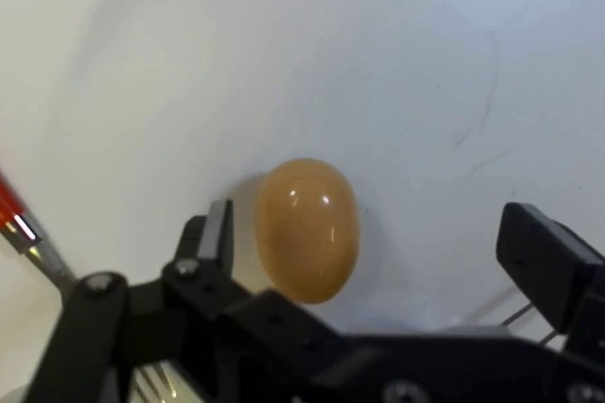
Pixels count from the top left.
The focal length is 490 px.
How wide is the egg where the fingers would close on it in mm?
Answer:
41 millimeters
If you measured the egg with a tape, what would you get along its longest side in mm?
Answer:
58 millimeters
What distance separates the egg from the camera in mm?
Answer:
183 millimeters
